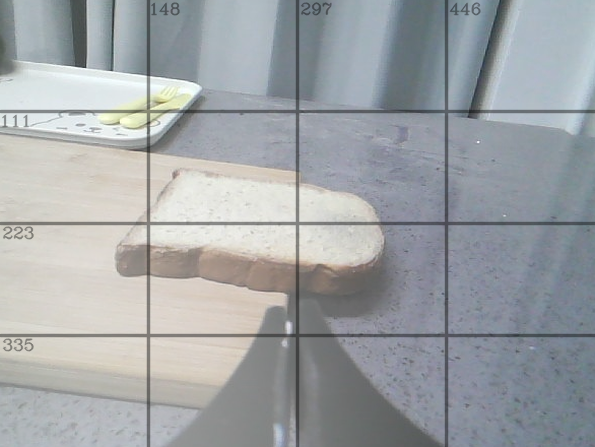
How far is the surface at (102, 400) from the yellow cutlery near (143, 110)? 42.1 cm
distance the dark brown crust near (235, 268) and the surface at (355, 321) 7.1 cm
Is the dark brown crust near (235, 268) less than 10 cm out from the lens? no
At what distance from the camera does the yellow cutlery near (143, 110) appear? 56.1 cm
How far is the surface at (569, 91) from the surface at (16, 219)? 70.3 cm
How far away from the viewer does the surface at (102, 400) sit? 20.3 cm
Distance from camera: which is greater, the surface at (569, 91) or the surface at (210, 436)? the surface at (569, 91)
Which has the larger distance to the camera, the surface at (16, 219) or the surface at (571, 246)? the surface at (571, 246)
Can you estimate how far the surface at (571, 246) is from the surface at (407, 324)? 18.7 cm
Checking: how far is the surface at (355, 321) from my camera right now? 26.9 cm
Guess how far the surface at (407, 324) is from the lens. 27.2 cm
